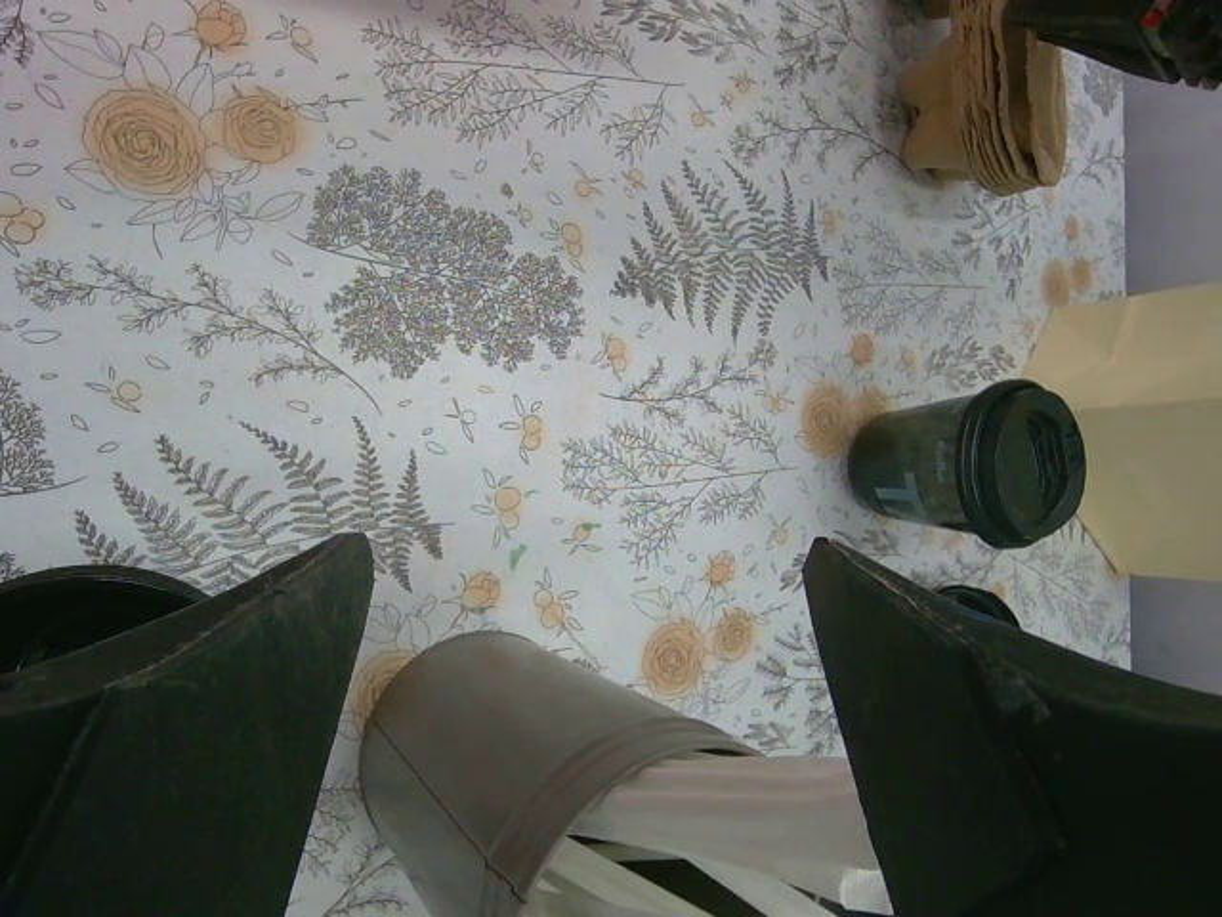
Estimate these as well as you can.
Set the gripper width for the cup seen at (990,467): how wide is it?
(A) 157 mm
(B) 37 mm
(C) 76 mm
(C)
